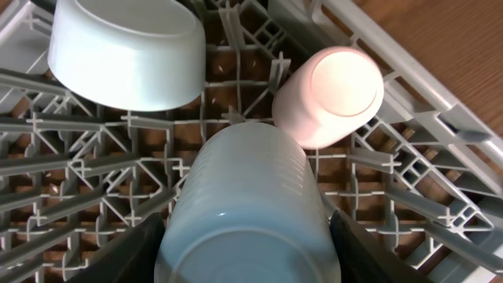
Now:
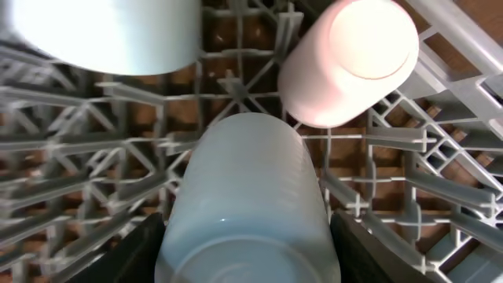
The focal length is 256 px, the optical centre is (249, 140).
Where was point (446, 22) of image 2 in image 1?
[405, 69]
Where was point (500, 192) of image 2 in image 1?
[466, 204]
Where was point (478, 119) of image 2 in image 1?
[440, 143]
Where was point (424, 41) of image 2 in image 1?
[393, 79]
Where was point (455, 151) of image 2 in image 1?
[427, 168]
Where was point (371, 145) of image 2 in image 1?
[354, 164]
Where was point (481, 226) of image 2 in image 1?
[449, 235]
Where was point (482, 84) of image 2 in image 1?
[438, 116]
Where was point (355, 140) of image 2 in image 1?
[340, 159]
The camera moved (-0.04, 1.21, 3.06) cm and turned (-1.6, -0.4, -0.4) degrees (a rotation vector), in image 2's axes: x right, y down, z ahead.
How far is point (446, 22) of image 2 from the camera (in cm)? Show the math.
In image 1: (405, 69)
Lens distortion: small
Corrected for the turn = (405, 69) rotated by (1.6, 0.4, 0.4) degrees = (409, 62)
Disparity in y = 62 − 22 = 40 px
Pixels from centre = 62 − 140 = -78 px
Depth = (focal length × move down − pixels from centre × move ahead) / disparity = (256 × 1.21 − (-78) × 3.06) / 40 = (309.76 − (-238.68)) / 40 = 548.44 / 40 = 13.7 cm
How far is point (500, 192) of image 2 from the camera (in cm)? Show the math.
In image 1: (466, 204)
Lens distortion: small
Corrected for the turn = (466, 204) rotated by (1.6, 0.4, 0.4) degrees = (467, 198)
Disparity in x = 467 − 500 = -33 px
Pixels from centre = 467 − 249 = 218 px
Depth = (focal length × move right − pixels from centre × move ahead) / disparity = (256 × (-0.04) − 218 × 3.06) / (-33) = (-10.24 − 667.08) / (-33) = -677.32 / (-33) = 20.5 cm
